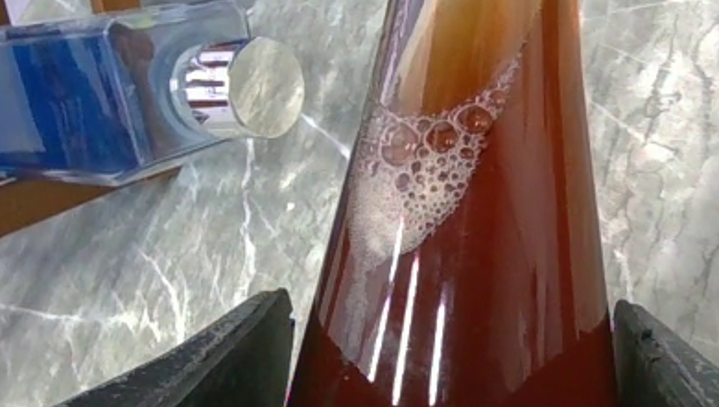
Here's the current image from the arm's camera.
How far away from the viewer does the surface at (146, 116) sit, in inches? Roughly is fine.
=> 11 in
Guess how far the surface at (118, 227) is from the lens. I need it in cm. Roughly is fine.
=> 42 cm
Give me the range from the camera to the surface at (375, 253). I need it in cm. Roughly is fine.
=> 12 cm
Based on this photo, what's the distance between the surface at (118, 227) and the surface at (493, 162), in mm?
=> 340 mm
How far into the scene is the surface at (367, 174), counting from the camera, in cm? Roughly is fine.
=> 12 cm
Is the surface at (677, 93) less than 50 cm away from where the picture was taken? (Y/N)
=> Y
